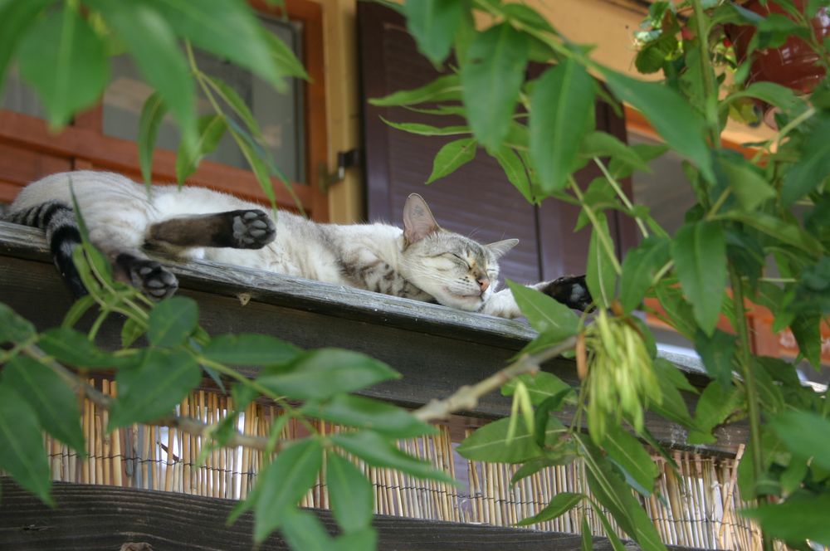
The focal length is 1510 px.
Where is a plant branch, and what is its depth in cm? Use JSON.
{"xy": [159, 421], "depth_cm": 138.3}
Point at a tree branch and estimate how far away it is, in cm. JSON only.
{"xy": [489, 383], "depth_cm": 130.0}
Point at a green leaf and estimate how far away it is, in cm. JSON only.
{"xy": [327, 375], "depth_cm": 124.1}
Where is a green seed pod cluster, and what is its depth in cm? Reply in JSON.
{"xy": [618, 375], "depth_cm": 131.6}
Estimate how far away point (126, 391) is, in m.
1.279
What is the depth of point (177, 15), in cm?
109.6
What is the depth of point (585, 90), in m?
1.285
